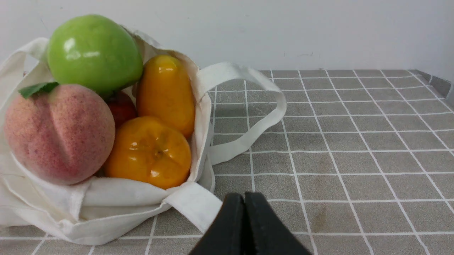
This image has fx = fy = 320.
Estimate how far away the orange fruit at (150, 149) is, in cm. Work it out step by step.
Physical size ≈ 6.1 cm
Edge pixels: (143, 181), (158, 118)
Size in the image = √((158 - 143)² + (181 - 118)²) = 65 px
Depth = focal length × physical size / size in the image = 320 × 6.1 / 65 = 30.0 cm
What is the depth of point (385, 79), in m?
0.568
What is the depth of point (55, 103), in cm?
23.6
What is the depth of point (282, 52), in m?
0.587
